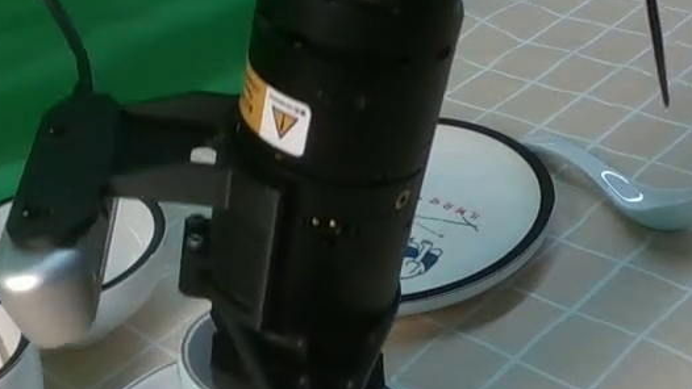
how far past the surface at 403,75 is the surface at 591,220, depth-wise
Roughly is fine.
13 inches
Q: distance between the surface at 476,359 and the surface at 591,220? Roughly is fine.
5 inches
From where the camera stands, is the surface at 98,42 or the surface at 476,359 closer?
The surface at 476,359
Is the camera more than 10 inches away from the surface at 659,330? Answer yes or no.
Yes
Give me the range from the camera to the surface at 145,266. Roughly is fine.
22 inches
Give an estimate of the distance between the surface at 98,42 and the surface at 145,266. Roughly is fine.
8 inches
